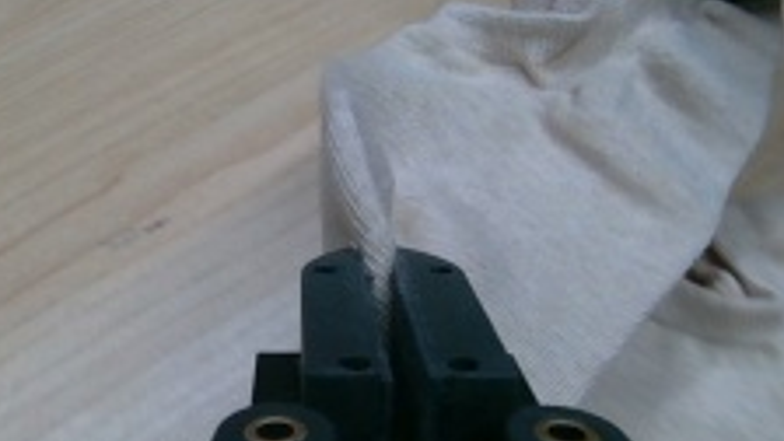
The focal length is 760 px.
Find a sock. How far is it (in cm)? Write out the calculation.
Location: (544, 124)
Endpoints: (432, 21), (702, 244)
Span in the image = sqrt((702 - 432)^2 + (244 - 21)^2) = 350 px
Physical span: about 8.4 cm
Distance = focal length * physical span / span in the image = 760 * 8.4 / 350 = 18.2 cm
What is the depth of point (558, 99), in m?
0.18
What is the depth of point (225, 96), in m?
0.23
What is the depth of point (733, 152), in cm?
17.5
